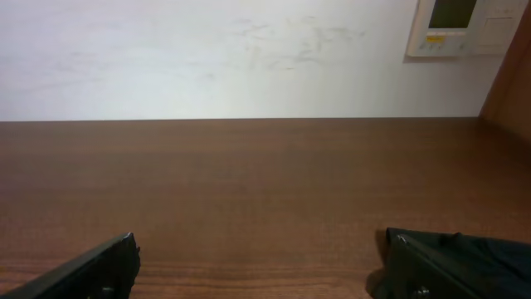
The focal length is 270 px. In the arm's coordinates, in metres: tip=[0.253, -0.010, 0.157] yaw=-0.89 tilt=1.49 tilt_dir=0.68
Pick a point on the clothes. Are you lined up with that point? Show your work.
Clothes: at (489, 250)
Where the gripper would land, going straight down: below the picture
Offset right in the picture ≈ 0.247 m
Offset up in the picture ≈ 0.135 m
Picture right, in the arm's axes = (cos(yaw), sin(yaw)) = (cos(-0.89), sin(-0.89)) = (0.629, -0.777)
Picture up, in the arm's axes = (-sin(yaw), cos(yaw)) = (0.777, 0.629)
Move = offset right × picture right + offset up × picture up = 0.247 × (0.629, -0.777) + 0.135 × (0.777, 0.629) = (0.260, -0.107) m
New position = tip + move = (0.253, -0.010) + (0.260, -0.107) = (0.513, -0.117) m
Length of the move = √(0.260² + (-0.107)²) = 0.281 m
Lined up (within 0.02 m)? 0.281 ≥ 0.02, so no
